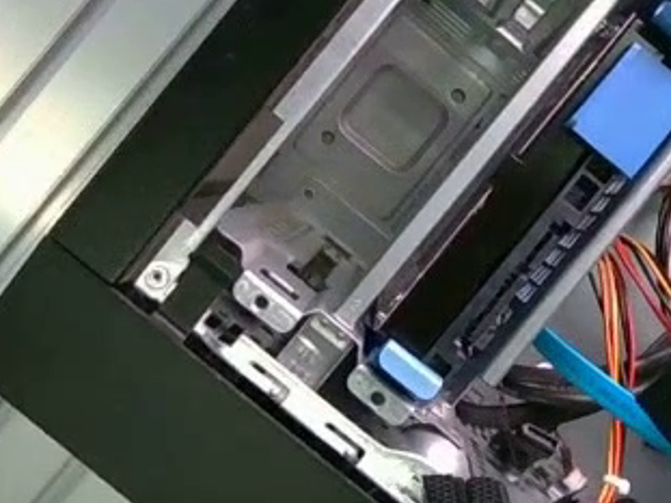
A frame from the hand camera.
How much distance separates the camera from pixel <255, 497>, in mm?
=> 199
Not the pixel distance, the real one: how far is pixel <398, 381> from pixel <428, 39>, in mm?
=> 192
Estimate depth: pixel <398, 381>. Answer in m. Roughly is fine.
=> 0.20
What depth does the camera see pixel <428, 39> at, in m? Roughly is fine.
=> 0.35
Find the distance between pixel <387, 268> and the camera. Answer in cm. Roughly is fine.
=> 21
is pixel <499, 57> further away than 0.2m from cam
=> yes
